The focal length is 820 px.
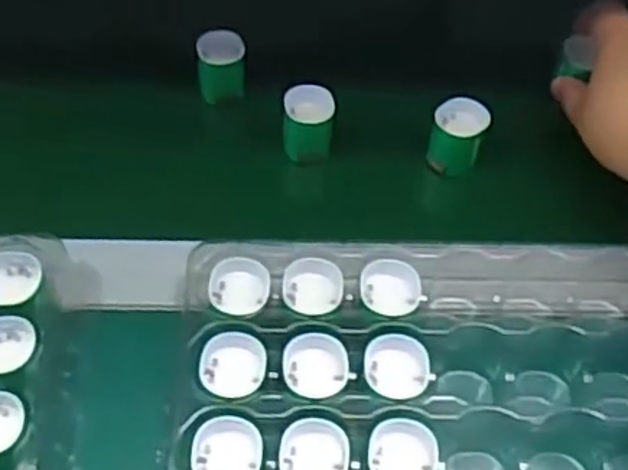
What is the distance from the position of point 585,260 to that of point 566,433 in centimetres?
8.0

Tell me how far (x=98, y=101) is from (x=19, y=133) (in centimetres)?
14.5

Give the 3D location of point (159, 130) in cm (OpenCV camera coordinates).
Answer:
(-28.0, -18.9, 146.7)

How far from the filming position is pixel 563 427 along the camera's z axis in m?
0.375

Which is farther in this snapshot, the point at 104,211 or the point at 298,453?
the point at 104,211

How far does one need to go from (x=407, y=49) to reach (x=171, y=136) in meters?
0.450

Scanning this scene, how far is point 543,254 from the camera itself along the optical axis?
1.279ft

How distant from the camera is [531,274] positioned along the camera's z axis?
39.3 centimetres

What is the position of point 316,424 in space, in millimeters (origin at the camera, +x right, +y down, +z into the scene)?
(1, 78, 339)

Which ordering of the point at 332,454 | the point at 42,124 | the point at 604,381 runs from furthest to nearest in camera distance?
the point at 42,124, the point at 604,381, the point at 332,454

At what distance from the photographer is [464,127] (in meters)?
0.466

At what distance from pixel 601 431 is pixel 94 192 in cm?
121.7

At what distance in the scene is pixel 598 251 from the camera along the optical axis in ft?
1.274

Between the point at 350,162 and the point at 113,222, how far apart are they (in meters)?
0.452

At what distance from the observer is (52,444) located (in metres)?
0.353

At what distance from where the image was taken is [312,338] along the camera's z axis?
0.359m

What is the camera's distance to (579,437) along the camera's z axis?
0.373 m

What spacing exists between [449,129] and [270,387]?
195 millimetres

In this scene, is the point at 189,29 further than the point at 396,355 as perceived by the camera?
Yes

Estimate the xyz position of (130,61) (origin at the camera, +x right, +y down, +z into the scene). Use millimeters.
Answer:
(-322, -305, 1421)

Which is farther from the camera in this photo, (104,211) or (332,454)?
(104,211)

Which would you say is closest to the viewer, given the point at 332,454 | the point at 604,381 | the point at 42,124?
the point at 332,454

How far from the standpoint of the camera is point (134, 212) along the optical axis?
4.904 ft
